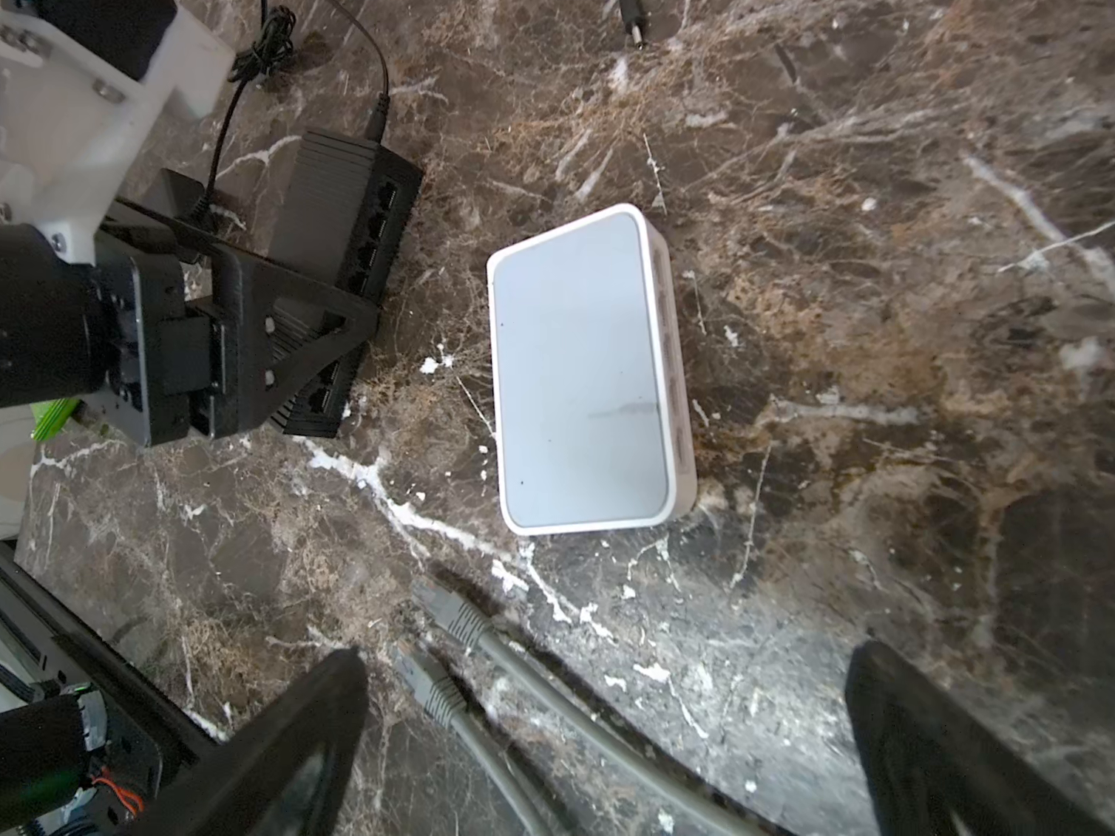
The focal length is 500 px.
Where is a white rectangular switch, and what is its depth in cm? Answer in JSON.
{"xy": [583, 368], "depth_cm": 17.4}
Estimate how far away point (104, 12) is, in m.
0.153
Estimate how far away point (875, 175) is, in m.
0.158
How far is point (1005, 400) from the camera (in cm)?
13.7
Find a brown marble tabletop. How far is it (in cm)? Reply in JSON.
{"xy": [978, 335], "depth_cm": 14.1}
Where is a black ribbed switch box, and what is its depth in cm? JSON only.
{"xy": [342, 179], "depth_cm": 24.4}
